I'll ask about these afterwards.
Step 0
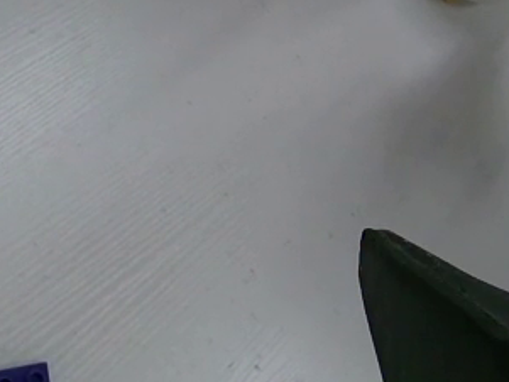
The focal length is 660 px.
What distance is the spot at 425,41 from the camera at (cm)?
Looks like 55.1 centimetres.
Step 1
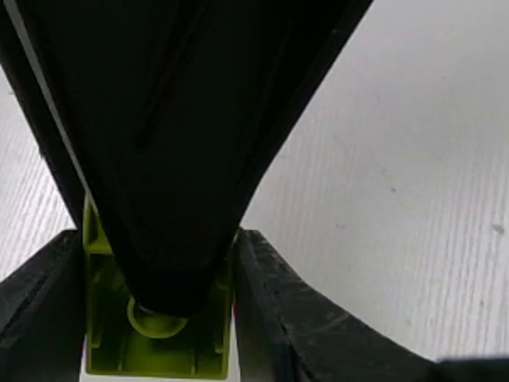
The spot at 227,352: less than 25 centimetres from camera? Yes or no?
yes
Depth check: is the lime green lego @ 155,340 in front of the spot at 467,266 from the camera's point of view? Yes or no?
yes
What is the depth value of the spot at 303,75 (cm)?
11.4 centimetres, roughly.
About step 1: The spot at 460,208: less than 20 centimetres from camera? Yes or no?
no
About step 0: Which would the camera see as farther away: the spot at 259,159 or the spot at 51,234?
That's the spot at 259,159.
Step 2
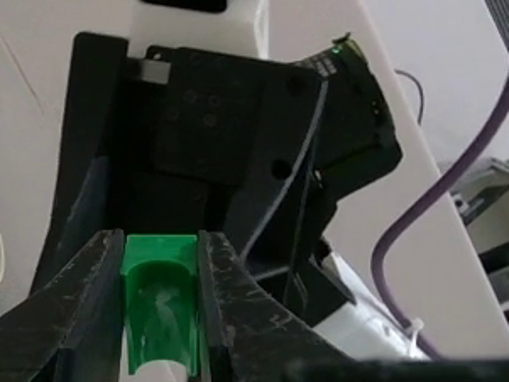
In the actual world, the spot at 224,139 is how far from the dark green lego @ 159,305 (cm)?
Best guess: 13.0 centimetres.
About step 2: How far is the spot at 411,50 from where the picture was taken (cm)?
208.0 centimetres from the camera.
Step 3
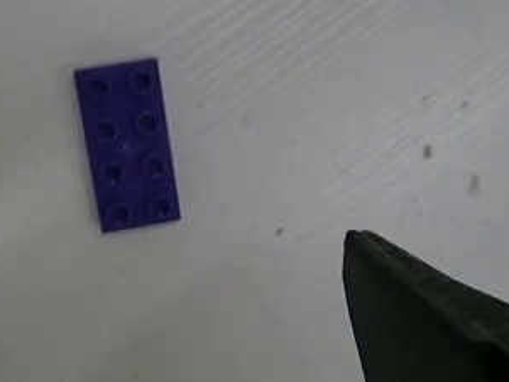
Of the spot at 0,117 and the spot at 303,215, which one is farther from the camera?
Farther: the spot at 303,215
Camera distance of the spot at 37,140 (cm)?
The camera is 24.3 centimetres from the spot at 37,140.
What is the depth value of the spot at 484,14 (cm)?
Around 27.4 centimetres.
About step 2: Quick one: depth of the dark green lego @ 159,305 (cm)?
About 13.7 centimetres from the camera.
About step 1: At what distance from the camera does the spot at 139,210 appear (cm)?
That's 11.6 centimetres.
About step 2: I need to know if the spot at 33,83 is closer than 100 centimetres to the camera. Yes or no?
yes
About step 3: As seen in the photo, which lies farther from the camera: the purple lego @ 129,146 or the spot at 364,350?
That would be the purple lego @ 129,146.
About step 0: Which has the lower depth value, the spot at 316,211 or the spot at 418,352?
Closer: the spot at 418,352
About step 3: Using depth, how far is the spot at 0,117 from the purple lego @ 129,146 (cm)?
Estimated: 4.9 centimetres.
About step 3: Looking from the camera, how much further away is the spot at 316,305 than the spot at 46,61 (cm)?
About 5.0 centimetres further away.
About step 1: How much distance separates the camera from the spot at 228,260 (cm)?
Somewhere near 13.8 centimetres.
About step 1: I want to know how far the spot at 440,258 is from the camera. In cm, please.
I'd say 36.9 centimetres.
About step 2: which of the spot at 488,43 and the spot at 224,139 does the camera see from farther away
The spot at 488,43 is further away.
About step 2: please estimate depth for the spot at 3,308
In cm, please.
Roughly 82.4 centimetres from the viewpoint.
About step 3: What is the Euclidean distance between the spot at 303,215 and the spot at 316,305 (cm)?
That's roughly 4.1 centimetres.
